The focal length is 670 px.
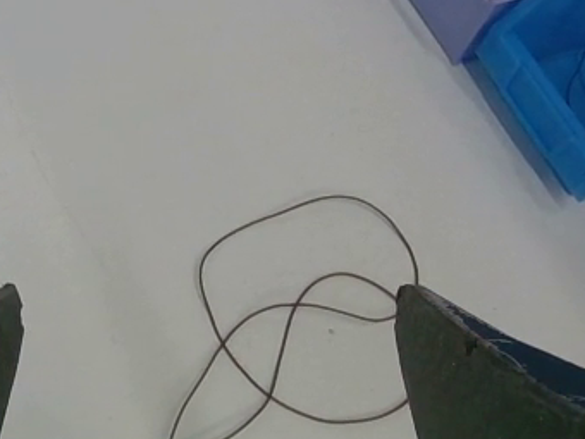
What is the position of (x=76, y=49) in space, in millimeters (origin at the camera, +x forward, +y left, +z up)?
(526, 174, 138)

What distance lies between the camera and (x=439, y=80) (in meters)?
0.59

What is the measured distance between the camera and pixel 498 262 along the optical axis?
1.711 ft

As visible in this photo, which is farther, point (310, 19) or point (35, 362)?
point (310, 19)

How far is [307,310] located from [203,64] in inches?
8.70

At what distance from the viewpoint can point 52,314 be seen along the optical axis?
0.43 metres

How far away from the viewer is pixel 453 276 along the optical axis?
1.666 feet

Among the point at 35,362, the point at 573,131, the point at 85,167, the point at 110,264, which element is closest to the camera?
the point at 35,362

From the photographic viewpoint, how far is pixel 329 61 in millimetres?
577

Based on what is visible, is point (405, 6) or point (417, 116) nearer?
point (417, 116)

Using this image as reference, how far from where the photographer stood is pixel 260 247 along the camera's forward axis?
0.48m

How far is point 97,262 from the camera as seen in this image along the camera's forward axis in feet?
1.47

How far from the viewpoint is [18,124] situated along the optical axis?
0.48m

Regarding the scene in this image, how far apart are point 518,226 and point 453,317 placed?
44.1 cm

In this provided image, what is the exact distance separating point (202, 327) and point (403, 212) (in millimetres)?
181

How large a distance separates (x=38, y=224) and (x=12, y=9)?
0.661 ft

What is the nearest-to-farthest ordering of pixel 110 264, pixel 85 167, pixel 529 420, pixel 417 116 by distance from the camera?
pixel 529 420
pixel 110 264
pixel 85 167
pixel 417 116

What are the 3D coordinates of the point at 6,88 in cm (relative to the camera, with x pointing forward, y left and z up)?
(49.5, 22.0, 10.1)

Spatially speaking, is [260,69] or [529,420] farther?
[260,69]

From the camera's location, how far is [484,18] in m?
0.55

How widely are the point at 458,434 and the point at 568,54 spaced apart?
59.3cm

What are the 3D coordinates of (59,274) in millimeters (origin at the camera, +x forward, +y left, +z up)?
(439, 157, -37)

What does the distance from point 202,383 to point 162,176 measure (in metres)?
0.15
